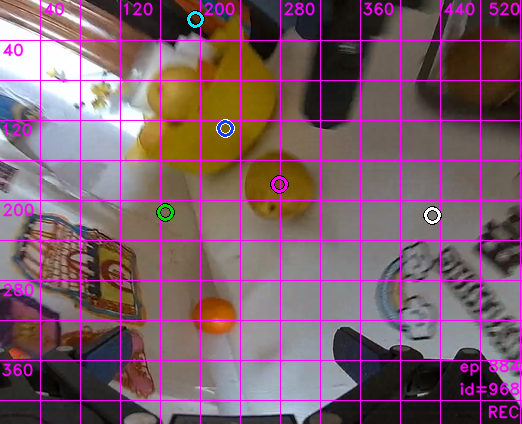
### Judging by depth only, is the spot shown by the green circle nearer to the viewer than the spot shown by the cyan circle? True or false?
true

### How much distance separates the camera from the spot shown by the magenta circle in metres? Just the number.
0.226

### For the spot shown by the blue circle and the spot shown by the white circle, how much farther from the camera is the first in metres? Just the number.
0.138

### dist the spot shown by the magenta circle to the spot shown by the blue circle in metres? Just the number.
0.116

